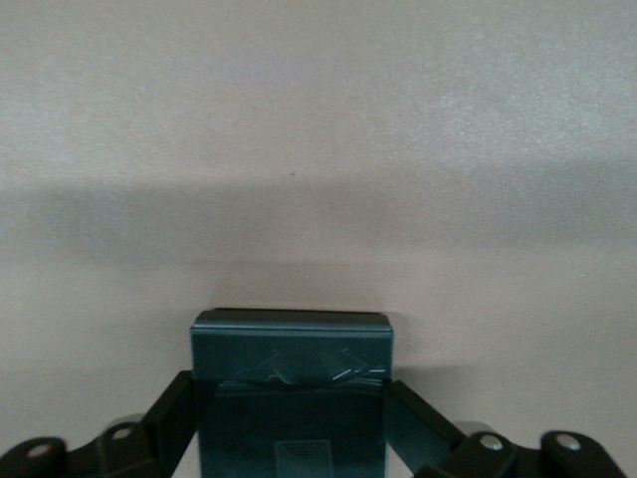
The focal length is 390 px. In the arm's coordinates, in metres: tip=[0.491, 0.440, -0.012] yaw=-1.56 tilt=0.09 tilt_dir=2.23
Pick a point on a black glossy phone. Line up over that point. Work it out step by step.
Black glossy phone: pixel (289, 388)
Where the gripper would land: (295, 380)
Gap right in the picture ≈ 0.001 m
Gap up in the picture ≈ 0.013 m (measured parallel to the ground, though from here the point appears below the landing spot)
Picture right, in the arm's axes = (cos(yaw), sin(yaw)) = (cos(-1.56), sin(-1.56)) = (0.011, -1.000)
Picture up, in the arm's axes = (-sin(yaw), cos(yaw)) = (1.000, 0.011)
Move = gap right × picture right + gap up × picture up = 0.001 × (0.011, -1.000) + 0.013 × (1.000, 0.011) = (0.013, -0.001) m
Target = tip + move = (0.491, 0.440) + (0.013, -0.001) = (0.504, 0.439) m
Distance to move = √(0.013² + (-0.001)²) = 0.013 m
Lined up to begin with (within 0.02 m)? 0.013 < 0.02, so yes
